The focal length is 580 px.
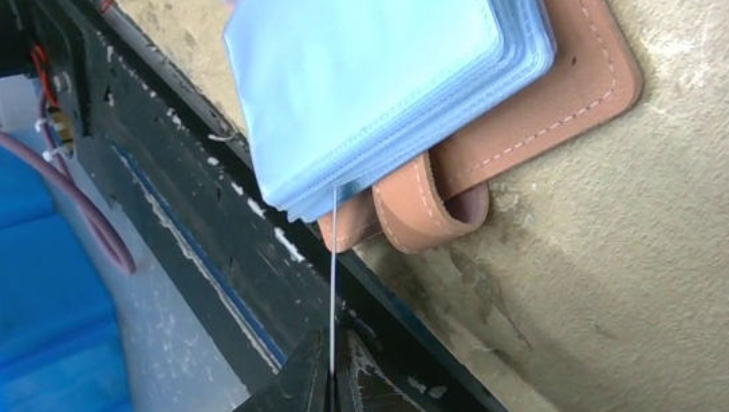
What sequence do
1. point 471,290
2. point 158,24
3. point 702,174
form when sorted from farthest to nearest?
1. point 158,24
2. point 471,290
3. point 702,174

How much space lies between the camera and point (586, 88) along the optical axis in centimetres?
10.5

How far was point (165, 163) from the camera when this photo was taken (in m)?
0.287

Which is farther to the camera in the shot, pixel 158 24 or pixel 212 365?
pixel 212 365

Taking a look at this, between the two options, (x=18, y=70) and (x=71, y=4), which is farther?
(x=18, y=70)

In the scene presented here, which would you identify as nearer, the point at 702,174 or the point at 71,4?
the point at 702,174

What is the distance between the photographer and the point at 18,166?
58.5 cm

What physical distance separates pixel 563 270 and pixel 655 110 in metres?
0.039

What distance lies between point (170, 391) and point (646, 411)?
37.3cm

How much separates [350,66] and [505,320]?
0.070 meters

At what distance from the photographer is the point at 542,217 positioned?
12.4 cm

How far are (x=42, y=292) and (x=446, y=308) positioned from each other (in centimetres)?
43.3

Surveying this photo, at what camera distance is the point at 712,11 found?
0.290 ft

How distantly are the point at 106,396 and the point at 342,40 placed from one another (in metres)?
0.530

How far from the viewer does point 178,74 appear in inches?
9.91

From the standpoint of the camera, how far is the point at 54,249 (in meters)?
0.512

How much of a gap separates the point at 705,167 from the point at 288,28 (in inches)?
3.75

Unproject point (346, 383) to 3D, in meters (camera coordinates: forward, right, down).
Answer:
(0.099, -0.003, 0.031)

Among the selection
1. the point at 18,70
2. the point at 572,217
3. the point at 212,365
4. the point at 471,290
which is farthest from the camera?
the point at 18,70

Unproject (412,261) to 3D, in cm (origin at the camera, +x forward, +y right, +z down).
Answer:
(16.3, 1.3, 1.6)

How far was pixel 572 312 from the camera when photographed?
0.124 meters

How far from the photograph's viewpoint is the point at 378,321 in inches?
7.24

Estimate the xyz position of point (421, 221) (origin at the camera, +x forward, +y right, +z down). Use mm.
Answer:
(129, 12, 4)
